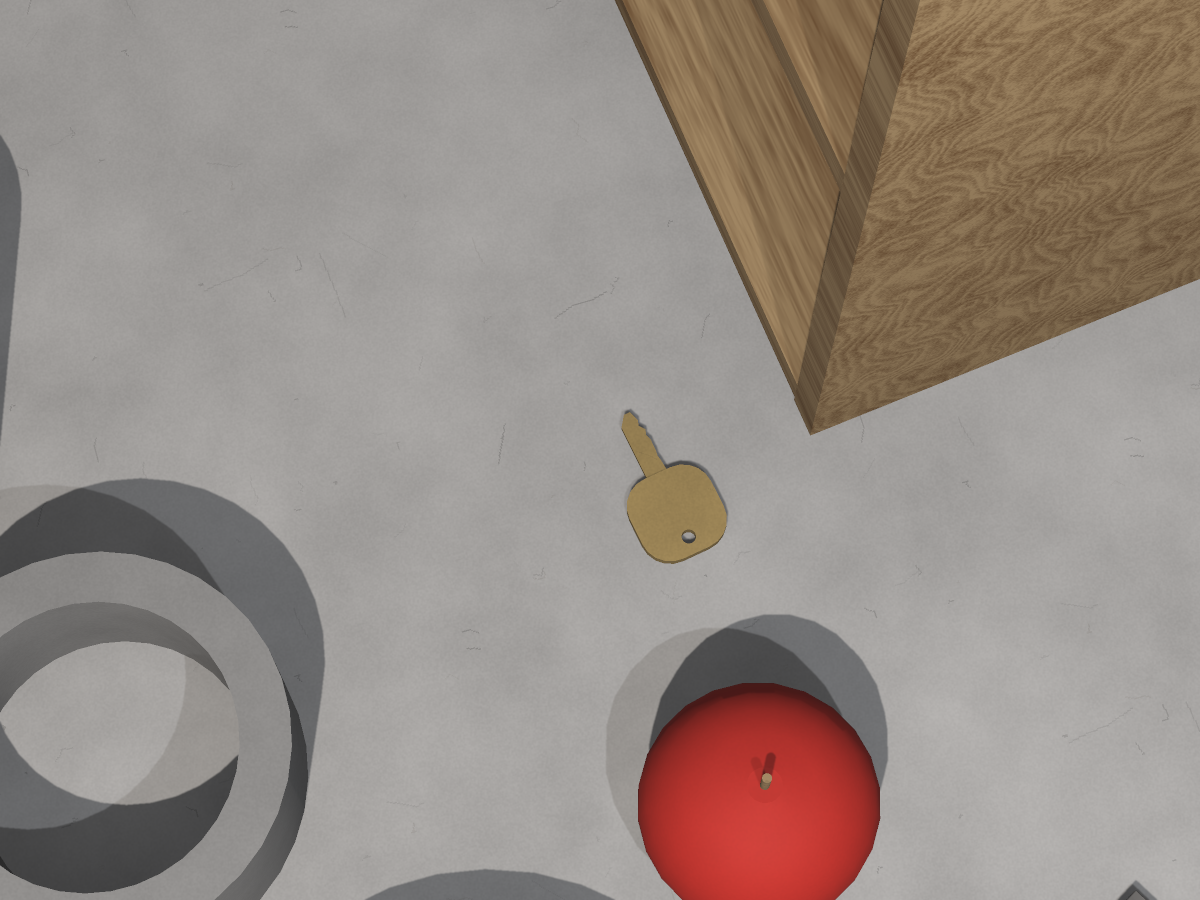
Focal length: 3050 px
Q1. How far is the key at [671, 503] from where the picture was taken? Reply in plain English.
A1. About 33.4 inches from the camera.

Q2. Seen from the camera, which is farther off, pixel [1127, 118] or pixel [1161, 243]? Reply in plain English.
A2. Pixel [1161, 243] is deeper.

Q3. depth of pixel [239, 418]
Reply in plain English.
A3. The depth is 33.8 inches.

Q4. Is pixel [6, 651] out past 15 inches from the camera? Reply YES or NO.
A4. YES

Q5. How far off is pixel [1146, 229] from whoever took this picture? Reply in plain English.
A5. Maybe 31.4 inches.

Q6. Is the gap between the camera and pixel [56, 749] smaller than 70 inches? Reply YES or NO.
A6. YES

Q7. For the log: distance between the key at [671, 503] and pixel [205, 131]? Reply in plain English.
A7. 6.9 inches

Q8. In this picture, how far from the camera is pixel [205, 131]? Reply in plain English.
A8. Looks like 34.7 inches.

